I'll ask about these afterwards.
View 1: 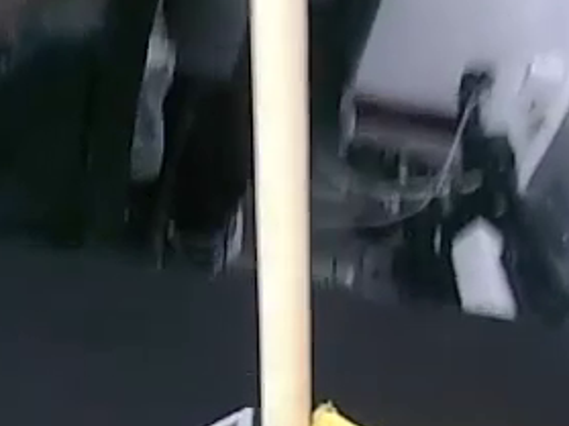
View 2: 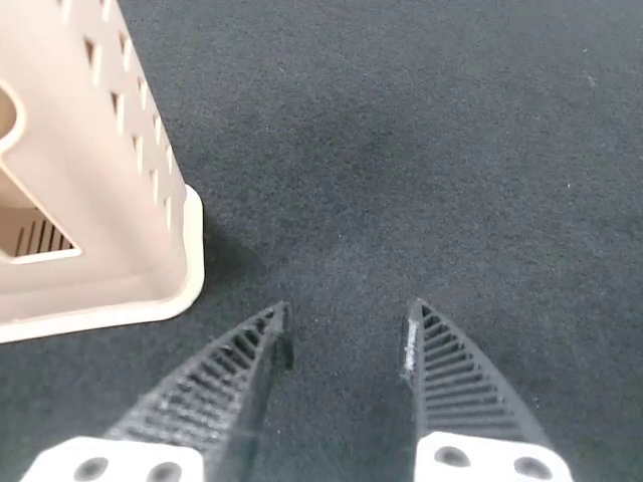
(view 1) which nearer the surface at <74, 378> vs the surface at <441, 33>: surface at <74, 378>
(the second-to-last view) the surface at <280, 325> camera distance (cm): 12.8
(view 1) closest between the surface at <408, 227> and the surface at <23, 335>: surface at <23, 335>
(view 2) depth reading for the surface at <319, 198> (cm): 20.7
